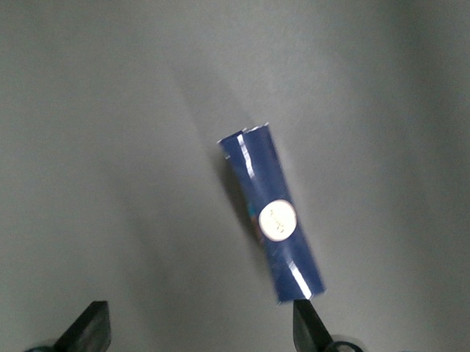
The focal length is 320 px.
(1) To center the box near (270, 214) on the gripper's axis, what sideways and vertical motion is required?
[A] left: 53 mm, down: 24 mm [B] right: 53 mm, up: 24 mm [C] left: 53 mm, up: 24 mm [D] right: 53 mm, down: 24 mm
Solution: B
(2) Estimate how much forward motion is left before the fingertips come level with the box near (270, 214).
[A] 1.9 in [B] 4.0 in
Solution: B
